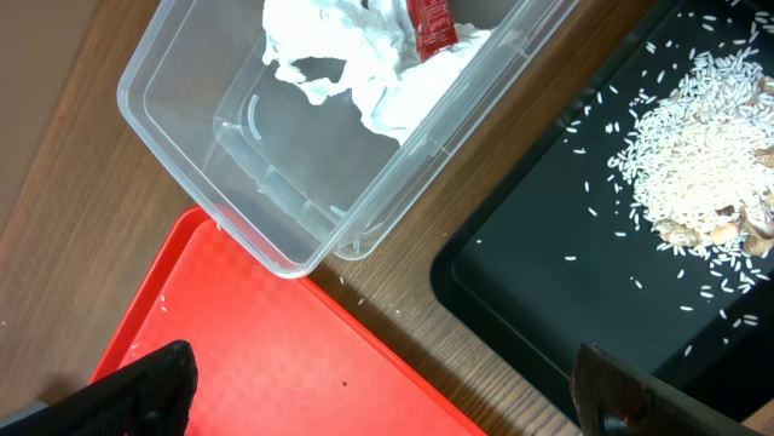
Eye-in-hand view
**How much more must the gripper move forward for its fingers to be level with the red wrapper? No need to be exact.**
8 inches forward.

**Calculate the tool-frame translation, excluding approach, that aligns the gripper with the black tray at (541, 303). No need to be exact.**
You'd move 4 inches right and 4 inches down.

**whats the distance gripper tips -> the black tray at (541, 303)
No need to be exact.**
Roughly 9 inches.

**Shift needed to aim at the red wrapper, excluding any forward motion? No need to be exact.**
Shift it 1 inch right and 3 inches up.

